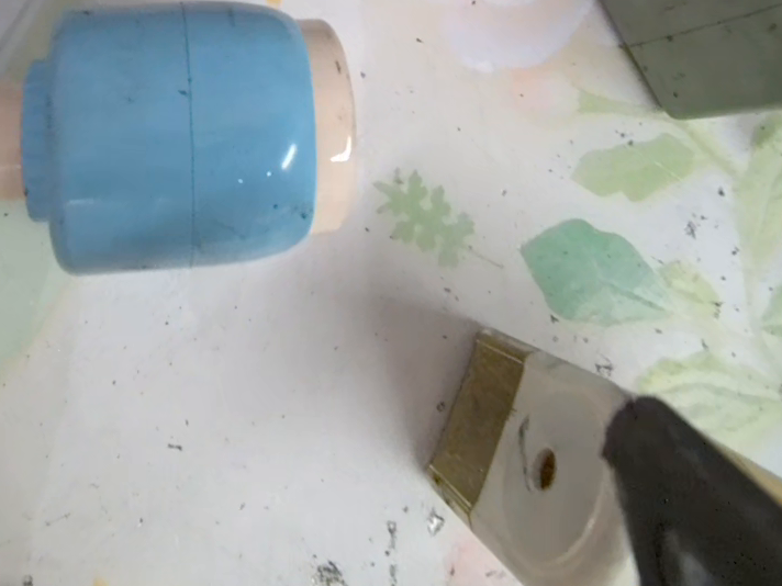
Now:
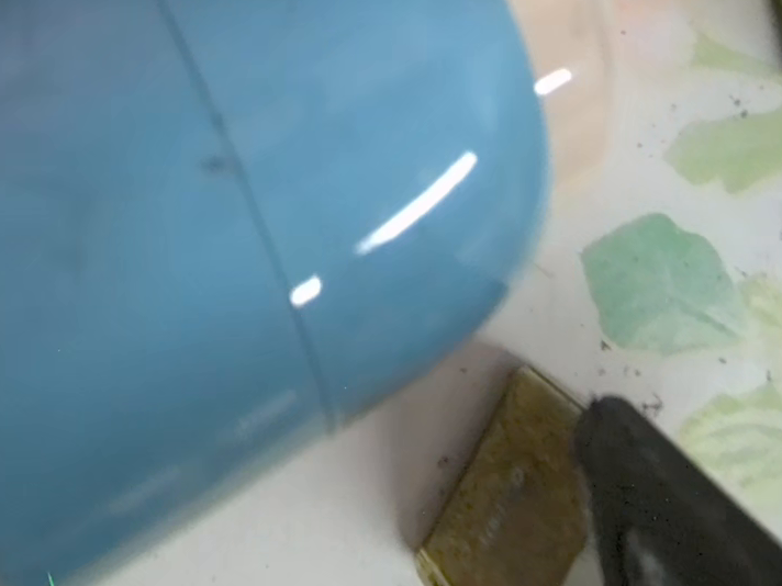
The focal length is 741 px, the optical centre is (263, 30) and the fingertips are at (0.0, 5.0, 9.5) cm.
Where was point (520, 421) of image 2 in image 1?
[482, 361]
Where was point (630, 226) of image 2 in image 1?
[556, 229]
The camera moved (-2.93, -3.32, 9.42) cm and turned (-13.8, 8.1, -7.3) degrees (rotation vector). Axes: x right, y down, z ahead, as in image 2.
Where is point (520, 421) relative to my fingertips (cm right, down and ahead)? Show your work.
Match in image 1: (482, 361)
Lens distortion: small
With the camera's turn undone = (482, 361) rotated by (13.8, -8.1, 7.3) degrees = (332, 175)
Disparity in y = 175 - 421 = -246 px
Pixels from centre = 175 - 30 = 145 px
Depth = (focal length × move down - pixels from centre × move ahead) / disparity = (741 × (-3.32) - 145 × 9.42) / (-246) = (-2460.12 - 1365.9) / (-246) = -3826.02 / (-246) = 15.6 cm
Right of the camera ≈ 5.4 cm
Down from the camera ≈ 7.7 cm
Offset = (right, down, depth) - fingertips = (5.4, 7.7, 15.6) - (0.0, 5.0, 9.5) = (5.4, 2.7, 6.1) cm
Between the fingers? no
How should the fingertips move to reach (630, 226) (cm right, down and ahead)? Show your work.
Match in image 1: (556, 229)
Lens distortion: small
With the camera's turn undone = (556, 229) rotated by (13.8, -8.1, 7.3) degrees = (418, 68)
Disparity in x = 418 - 630 = -212 px
Pixels from centre = 418 - 263 = 155 px
Depth = (focal length × move right - pixels from centre × move ahead) / disparity = (741 × (-2.93) - 155 × 9.42) / (-212) = (-2171.13 - 1460.1) / (-212) = -3631.23 / (-212) = 17.1 cm
Right of the camera ≈ 8.5 cm
Down from the camera ≈ 4.2 cm
Offset = (right, down, depth) - fingertips = (8.5, 4.2, 17.1) - (0.0, 5.0, 9.5) = (8.5, -0.8, 7.6) cm
Between the fingers? no
